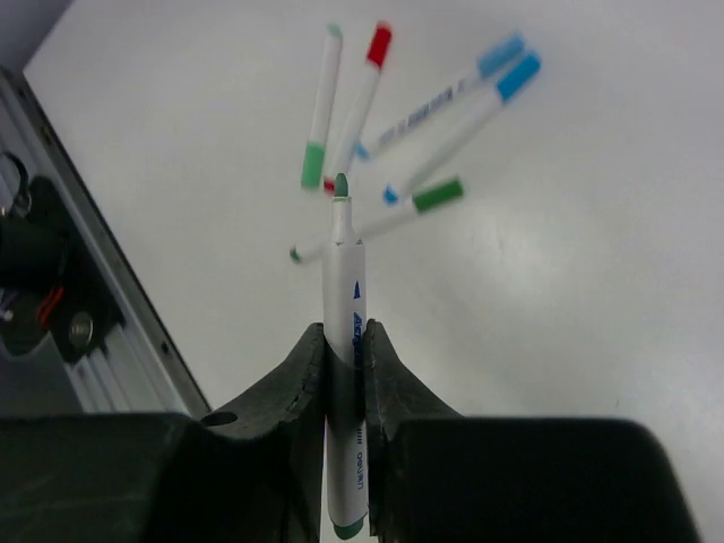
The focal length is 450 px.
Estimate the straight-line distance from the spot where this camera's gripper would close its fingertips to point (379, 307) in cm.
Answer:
13.3

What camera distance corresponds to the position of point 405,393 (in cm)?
8.7

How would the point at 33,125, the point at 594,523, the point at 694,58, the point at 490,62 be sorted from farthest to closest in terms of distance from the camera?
the point at 33,125 → the point at 490,62 → the point at 694,58 → the point at 594,523

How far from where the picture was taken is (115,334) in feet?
1.21

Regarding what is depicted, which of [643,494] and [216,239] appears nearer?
[643,494]

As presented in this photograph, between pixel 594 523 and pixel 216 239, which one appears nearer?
pixel 594 523

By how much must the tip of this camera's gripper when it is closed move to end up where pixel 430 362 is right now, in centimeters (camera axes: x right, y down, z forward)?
(4.4, 3.2, 11.3)

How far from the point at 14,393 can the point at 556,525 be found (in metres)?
0.53

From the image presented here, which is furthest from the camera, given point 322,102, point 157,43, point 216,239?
point 157,43

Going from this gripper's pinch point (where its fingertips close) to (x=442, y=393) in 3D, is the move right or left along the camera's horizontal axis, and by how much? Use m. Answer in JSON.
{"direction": "right", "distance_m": 0.050}

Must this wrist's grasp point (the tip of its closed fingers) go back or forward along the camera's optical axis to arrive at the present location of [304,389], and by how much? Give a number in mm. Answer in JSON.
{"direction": "back", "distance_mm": 60}

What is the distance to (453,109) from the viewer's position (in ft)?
0.92

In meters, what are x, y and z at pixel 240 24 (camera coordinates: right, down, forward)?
(-0.105, -0.212, 0.374)

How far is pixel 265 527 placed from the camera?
0.161ft

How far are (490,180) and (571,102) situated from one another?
2.44 inches

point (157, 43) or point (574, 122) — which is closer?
point (574, 122)

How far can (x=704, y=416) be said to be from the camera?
205 mm

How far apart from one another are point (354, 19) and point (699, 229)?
0.858 ft

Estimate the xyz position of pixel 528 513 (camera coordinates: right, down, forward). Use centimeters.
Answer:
(1.1, 1.6, 3.0)

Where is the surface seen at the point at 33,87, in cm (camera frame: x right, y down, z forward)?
(-37.1, -21.0, 49.5)

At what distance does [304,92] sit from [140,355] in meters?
0.24

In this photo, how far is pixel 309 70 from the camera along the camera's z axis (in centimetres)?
33.5

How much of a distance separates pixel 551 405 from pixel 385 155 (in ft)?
0.59

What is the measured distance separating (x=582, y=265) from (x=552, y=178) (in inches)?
2.05

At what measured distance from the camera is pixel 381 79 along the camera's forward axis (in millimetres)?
307

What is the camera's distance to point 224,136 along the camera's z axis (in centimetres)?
36.0

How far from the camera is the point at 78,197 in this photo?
1.381 ft
